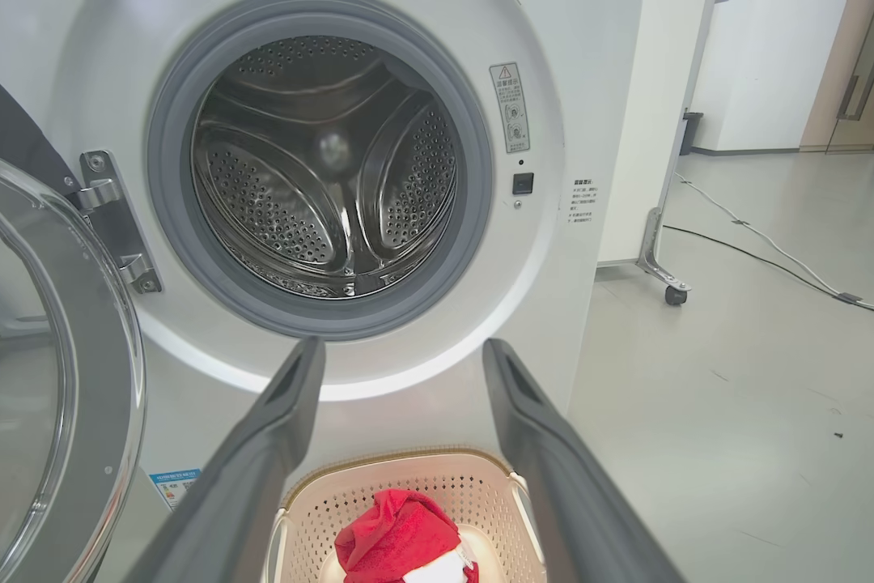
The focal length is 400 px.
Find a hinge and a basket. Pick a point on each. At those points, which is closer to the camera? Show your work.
Hinge: at (103, 205), depth ≈ 32.6 cm
Basket: at (465, 480), depth ≈ 49.9 cm
Comparison: 32.6 < 49.9
Answer: hinge
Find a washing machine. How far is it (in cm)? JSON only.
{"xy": [325, 163], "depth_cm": 69.4}
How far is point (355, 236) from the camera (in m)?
0.761
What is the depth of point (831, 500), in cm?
54.2
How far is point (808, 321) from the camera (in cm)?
94.5
